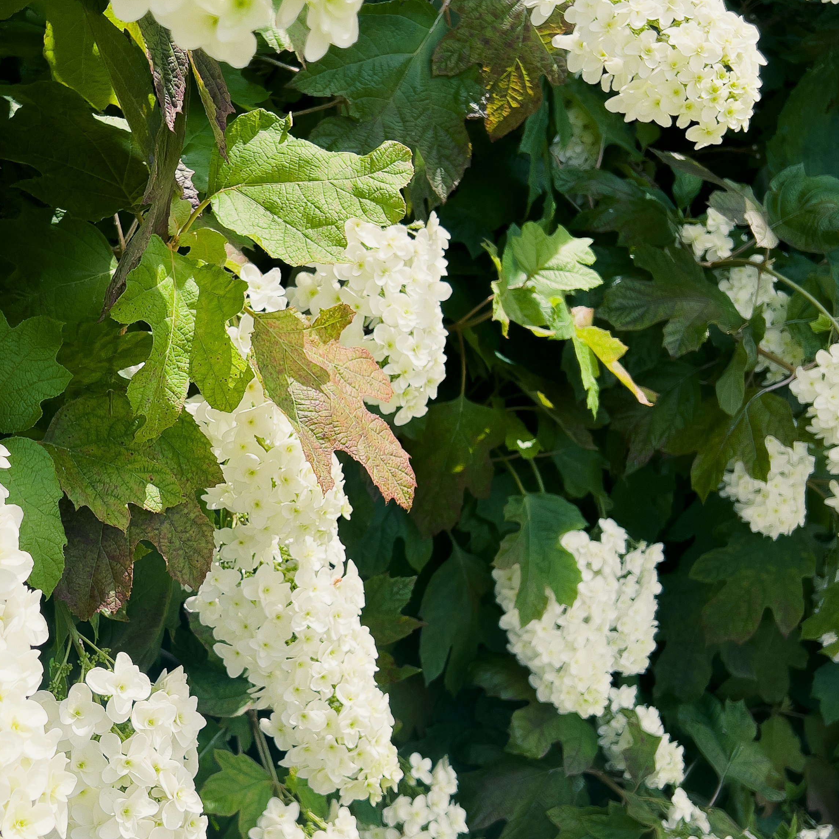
**Please work out how wide the white flower @ 293,603 is. (in m) Reply in plain English.**
Best guess: 0.084 m.

**Report the depth value at the white flower @ 293,603. (in m) Reply in plain English.**
Roughly 0.921 m.

